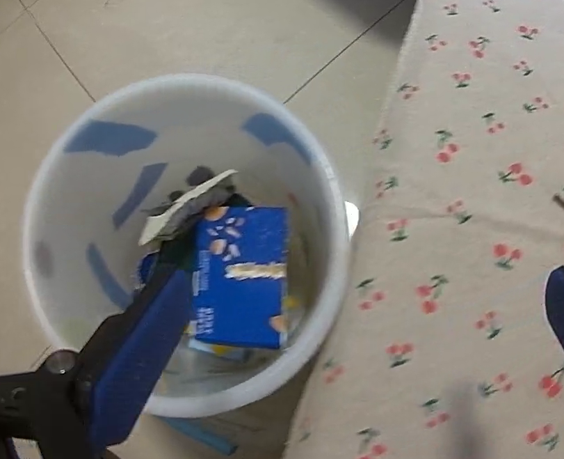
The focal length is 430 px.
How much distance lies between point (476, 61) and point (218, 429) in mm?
354

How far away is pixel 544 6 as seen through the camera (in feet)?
0.74

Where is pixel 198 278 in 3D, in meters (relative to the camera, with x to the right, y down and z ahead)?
(-0.054, 0.032, 0.269)

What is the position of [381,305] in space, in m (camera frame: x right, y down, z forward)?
(0.044, 0.035, 0.190)

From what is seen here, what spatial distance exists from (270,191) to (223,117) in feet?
0.25

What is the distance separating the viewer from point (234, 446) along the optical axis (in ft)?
1.13

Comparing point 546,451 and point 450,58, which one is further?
point 450,58

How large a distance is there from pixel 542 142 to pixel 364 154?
13.95 inches

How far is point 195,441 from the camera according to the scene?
1.526 feet

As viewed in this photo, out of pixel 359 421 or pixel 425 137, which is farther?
pixel 425 137

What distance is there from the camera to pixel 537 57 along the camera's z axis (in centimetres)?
21.5

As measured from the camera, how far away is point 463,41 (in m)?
0.23

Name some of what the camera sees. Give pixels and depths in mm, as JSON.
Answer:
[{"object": "cloth", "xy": [455, 145], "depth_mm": 208}, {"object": "blue carton", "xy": [243, 274], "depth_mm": 269}]

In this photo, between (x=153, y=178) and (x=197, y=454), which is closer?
(x=153, y=178)

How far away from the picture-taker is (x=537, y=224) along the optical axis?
0.19 metres

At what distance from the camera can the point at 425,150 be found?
0.21 metres

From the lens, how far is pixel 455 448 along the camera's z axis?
6.41 inches

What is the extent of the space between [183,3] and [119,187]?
1.603 feet
